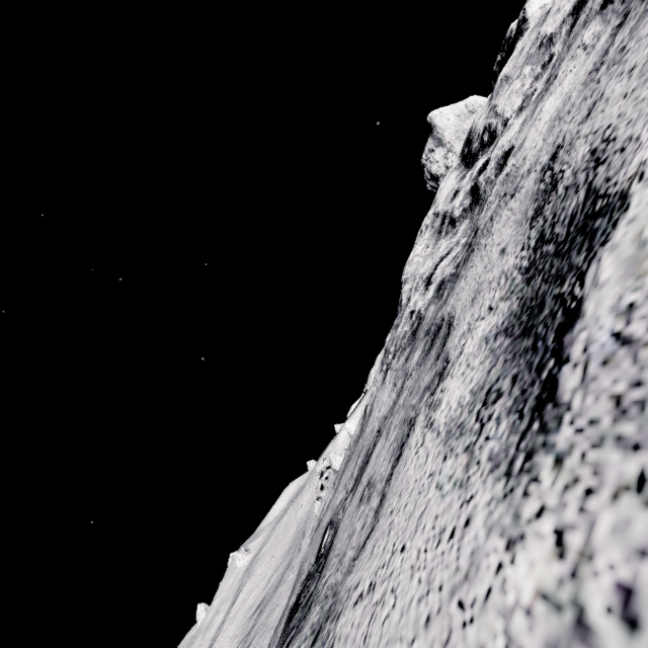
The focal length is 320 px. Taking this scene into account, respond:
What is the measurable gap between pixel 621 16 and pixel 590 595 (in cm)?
339

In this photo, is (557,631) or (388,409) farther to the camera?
(388,409)

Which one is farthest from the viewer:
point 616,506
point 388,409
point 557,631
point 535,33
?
point 535,33

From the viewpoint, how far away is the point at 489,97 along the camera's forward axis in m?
7.73

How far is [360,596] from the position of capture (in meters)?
1.17

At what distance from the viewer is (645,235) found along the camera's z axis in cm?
68

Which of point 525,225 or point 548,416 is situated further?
point 525,225

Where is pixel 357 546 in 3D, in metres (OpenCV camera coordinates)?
(0.18, 1.17, 1.70)

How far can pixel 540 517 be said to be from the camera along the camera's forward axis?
57 centimetres

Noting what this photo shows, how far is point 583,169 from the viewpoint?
124cm

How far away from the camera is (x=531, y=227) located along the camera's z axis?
1566mm

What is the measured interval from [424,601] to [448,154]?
12586 mm

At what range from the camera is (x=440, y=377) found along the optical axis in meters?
1.81

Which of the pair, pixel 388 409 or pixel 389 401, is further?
pixel 389 401

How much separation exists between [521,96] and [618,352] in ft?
22.0

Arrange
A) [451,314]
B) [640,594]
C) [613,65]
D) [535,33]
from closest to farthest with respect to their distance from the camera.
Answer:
[640,594] → [613,65] → [451,314] → [535,33]

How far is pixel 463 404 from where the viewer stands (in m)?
1.30

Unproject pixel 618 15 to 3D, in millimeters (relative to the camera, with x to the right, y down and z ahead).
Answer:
(2057, -2156, 2266)

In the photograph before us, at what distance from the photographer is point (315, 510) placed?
108ft

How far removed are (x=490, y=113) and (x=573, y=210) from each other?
687 centimetres

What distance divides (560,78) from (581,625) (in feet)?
14.1

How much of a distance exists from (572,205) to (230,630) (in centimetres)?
5809

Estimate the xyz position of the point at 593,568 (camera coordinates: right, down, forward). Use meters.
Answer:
(0.36, 0.33, 0.43)
